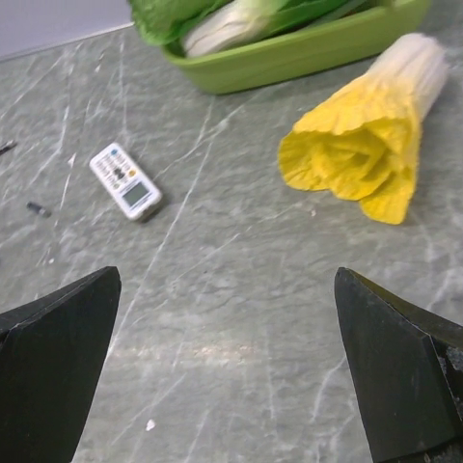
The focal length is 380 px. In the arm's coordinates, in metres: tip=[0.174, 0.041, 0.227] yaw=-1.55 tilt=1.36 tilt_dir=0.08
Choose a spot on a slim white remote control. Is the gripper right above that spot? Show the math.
Slim white remote control: pixel (135, 193)
Where the gripper would land: (302, 360)
Error right in the image ≈ -0.185 m
Error up in the image ≈ 0.198 m
Image right, in the arm's axes = (cos(yaw), sin(yaw)) = (cos(-1.55), sin(-1.55)) = (0.021, -1.000)
Image up, in the arm's axes = (-sin(yaw), cos(yaw)) = (1.000, 0.021)
Move = error right * image right + error up * image up = -0.185 * (0.021, -1.000) + 0.198 * (1.000, 0.021) = (0.194, 0.189) m
New position = tip + move = (0.174, 0.041) + (0.194, 0.189) = (0.368, 0.230) m
Distance to move = sqrt(0.194^2 + 0.189^2) = 0.271 m
Lined up (within 0.02 m)? 0.271 >= 0.02, so no
